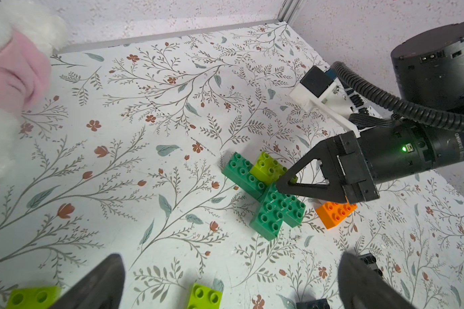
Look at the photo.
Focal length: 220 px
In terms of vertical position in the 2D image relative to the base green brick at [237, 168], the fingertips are further down.
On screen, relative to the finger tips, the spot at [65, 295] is lower.
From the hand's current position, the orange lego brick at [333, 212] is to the right.
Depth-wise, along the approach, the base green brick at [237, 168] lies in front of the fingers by 0.207 meters.
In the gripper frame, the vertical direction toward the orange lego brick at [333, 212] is down.
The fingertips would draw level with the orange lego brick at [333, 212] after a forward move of 0.195 meters.
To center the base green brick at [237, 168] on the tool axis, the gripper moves 0.005 meters right and 0.095 meters down.
